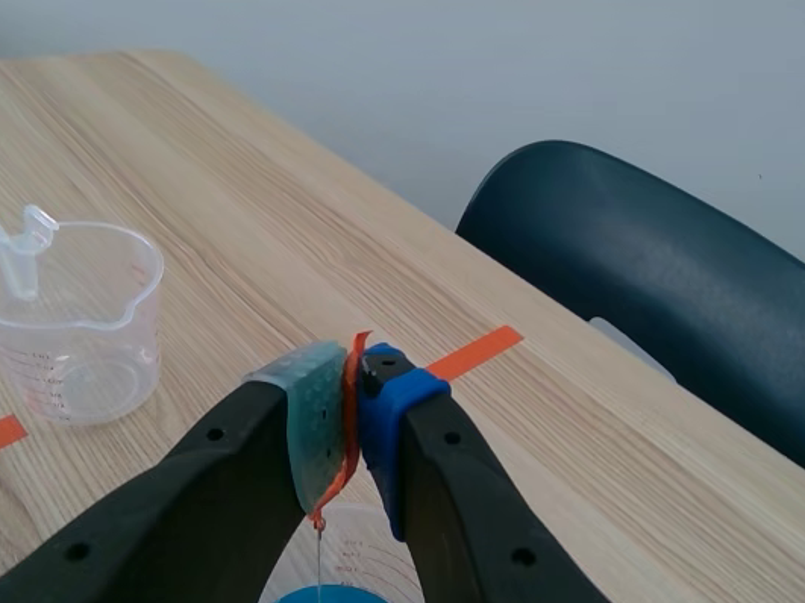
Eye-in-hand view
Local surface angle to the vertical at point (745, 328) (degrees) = 26 degrees
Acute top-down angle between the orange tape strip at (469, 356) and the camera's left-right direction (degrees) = 41 degrees
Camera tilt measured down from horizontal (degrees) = 37 degrees
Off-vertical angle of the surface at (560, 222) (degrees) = 29 degrees
